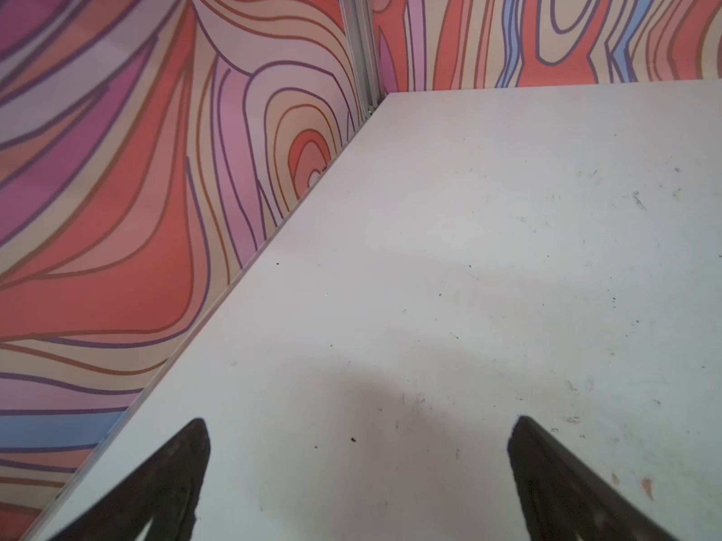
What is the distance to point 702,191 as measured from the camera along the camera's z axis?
24.2 cm

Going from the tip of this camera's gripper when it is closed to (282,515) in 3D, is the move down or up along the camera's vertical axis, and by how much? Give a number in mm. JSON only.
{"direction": "down", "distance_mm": 77}

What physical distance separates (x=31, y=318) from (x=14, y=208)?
7.4 centimetres

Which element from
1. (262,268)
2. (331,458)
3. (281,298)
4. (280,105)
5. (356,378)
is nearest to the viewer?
(331,458)

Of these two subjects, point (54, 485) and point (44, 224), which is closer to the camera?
point (44, 224)

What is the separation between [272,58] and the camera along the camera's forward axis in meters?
0.35

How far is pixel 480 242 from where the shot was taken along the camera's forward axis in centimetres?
25.9

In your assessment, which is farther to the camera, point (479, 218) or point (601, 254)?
point (479, 218)

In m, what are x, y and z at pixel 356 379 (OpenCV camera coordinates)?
(-0.003, 0.069, 0.208)

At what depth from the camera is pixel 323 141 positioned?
46.9 cm

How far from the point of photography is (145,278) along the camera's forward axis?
0.28m

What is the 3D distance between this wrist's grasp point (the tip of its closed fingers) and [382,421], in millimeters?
100

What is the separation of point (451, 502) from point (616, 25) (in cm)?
50.7

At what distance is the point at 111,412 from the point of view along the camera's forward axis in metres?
0.28

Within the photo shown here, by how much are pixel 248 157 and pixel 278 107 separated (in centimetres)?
7.8

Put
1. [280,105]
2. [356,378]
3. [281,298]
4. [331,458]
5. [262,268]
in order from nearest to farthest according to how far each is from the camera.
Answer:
[331,458], [356,378], [281,298], [262,268], [280,105]

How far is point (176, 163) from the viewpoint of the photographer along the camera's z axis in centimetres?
28.4

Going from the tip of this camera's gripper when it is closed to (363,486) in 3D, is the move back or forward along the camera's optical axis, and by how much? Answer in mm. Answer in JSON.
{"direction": "forward", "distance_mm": 74}

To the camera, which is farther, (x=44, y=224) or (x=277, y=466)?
(x=44, y=224)

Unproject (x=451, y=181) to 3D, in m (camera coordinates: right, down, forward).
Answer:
(0.095, -0.087, 0.319)

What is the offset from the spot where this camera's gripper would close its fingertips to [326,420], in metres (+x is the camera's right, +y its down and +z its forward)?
(-0.020, 0.040, 0.100)

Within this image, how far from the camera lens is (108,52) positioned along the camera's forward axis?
0.22m

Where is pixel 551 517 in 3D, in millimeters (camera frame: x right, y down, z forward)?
(46, 56, 75)

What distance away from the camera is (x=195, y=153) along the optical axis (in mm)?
297

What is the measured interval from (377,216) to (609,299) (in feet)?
0.64

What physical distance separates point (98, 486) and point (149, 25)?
0.32 m
